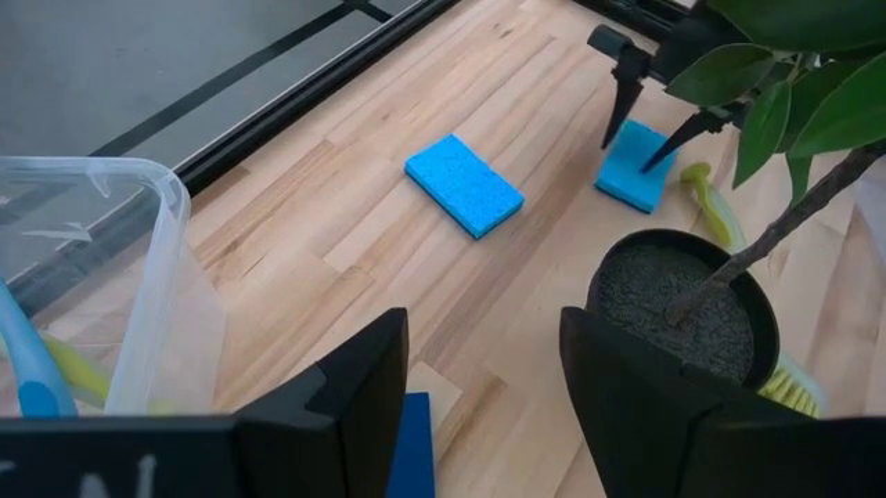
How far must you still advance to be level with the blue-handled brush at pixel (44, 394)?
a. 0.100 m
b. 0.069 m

a. 0.100 m

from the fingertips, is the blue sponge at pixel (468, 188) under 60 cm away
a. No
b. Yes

b. Yes

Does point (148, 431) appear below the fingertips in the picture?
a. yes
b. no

a. yes

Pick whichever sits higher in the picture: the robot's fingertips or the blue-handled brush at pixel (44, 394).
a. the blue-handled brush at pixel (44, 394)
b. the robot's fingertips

b. the robot's fingertips

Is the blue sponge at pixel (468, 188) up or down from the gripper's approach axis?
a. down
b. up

a. down

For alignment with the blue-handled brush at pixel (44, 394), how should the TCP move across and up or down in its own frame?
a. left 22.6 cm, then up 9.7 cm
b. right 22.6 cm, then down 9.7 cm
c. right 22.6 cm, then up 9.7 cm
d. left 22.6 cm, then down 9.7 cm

d. left 22.6 cm, then down 9.7 cm

